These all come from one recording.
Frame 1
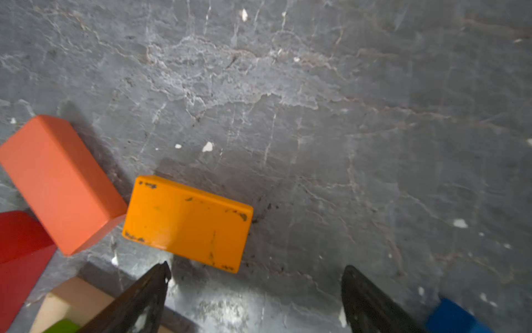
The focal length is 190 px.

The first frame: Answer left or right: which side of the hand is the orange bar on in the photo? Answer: Left
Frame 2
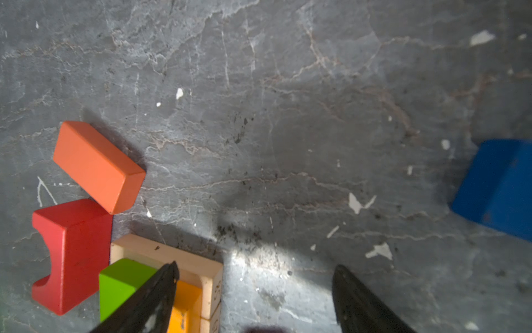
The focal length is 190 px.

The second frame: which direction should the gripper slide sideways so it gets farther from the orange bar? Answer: Right
